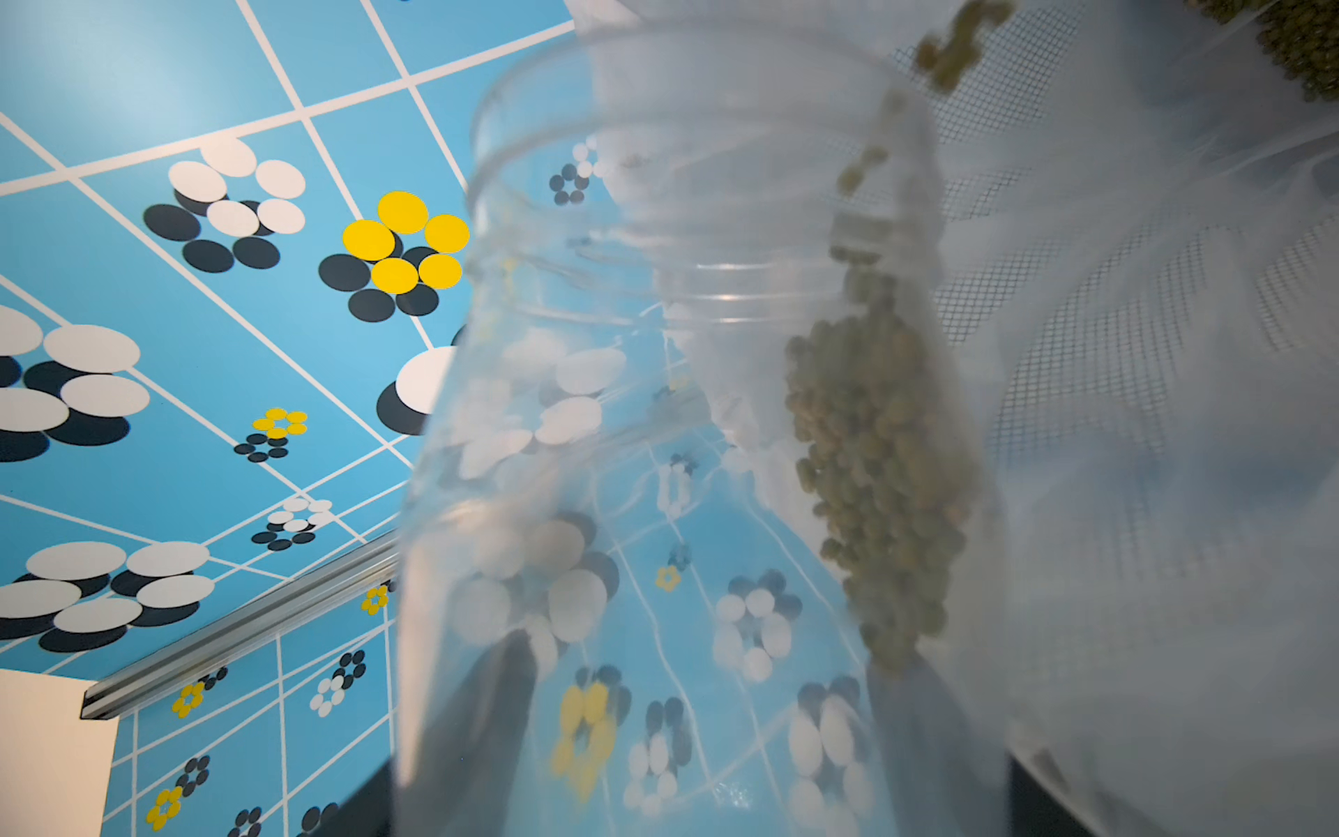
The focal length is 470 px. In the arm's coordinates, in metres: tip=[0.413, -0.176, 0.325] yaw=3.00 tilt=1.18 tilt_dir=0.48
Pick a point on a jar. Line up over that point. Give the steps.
Jar: at (644, 684)
Spot straight below the gripper: (692, 657)
Error right in the picture ≈ -0.001 m
Error up in the picture ≈ -0.012 m
Picture right, in the arm's axes = (cos(yaw), sin(yaw)) = (cos(3.00), sin(3.00)) = (-0.990, 0.141)
Picture up, in the arm's axes = (-sin(yaw), cos(yaw)) = (-0.141, -0.990)
Move = error right × picture right + error up × picture up = -0.001 × (-0.990, 0.141) + (-0.012) × (-0.141, -0.990) = (0.003, 0.012) m
Target = tip + move = (0.413, -0.176) + (0.003, 0.012) = (0.416, -0.164) m
Distance to move = √(0.003² + 0.012²) = 0.012 m
Already lined up (within 0.02 m)? 0.012 < 0.02, so yes
